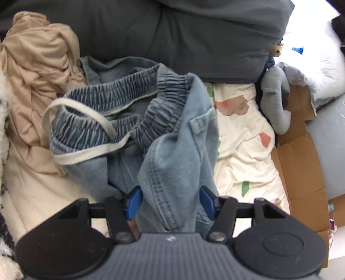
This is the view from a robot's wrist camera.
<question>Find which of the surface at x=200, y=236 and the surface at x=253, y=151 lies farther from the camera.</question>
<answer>the surface at x=253, y=151</answer>
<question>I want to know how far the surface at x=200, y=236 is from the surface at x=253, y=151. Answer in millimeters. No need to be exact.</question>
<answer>490 millimeters</answer>
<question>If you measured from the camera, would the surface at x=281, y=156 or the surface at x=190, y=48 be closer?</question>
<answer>the surface at x=190, y=48</answer>
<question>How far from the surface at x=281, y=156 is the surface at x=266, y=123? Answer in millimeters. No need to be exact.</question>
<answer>302 millimeters</answer>
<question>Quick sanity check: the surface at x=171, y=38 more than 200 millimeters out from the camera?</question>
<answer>yes</answer>
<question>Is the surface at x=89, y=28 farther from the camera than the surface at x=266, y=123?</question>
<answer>no</answer>
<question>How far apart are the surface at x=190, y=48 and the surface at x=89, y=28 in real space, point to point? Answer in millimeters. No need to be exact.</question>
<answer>237 millimeters</answer>
